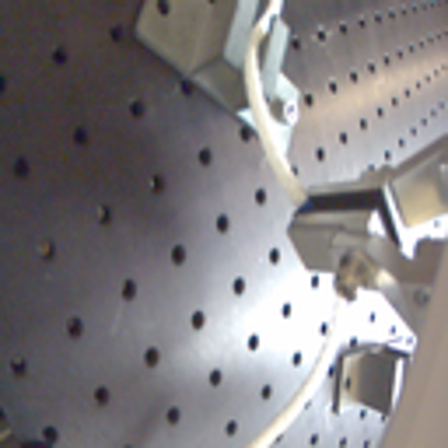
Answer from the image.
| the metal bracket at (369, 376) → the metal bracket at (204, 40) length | 18.8 centimetres |
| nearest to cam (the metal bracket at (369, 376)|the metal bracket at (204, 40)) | the metal bracket at (204, 40) |
